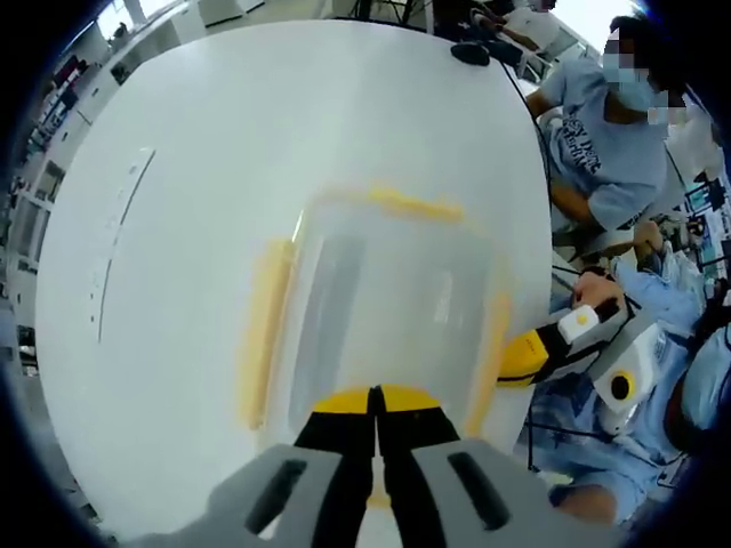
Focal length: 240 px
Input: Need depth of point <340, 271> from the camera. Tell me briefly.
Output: Along the camera's viewing axis, point <340, 271> is 20.4 cm out.
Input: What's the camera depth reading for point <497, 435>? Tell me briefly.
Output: Seen from the camera, point <497, 435> lies at a depth of 18.6 cm.
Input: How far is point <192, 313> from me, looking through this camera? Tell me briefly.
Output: The depth of point <192, 313> is 18.4 cm.
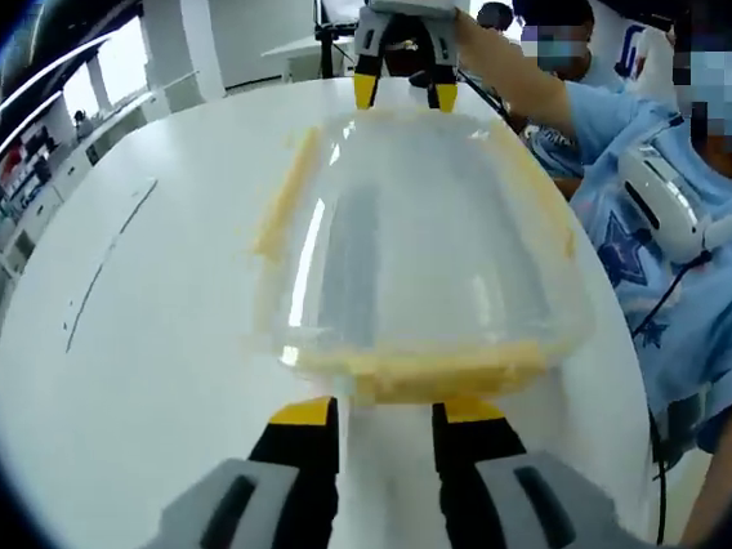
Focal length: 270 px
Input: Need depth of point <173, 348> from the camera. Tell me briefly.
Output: Along the camera's viewing axis, point <173, 348> is 19.8 cm out.
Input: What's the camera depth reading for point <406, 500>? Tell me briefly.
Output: Seen from the camera, point <406, 500> lies at a depth of 12.7 cm.
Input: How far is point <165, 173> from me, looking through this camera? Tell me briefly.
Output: The depth of point <165, 173> is 43.4 cm.
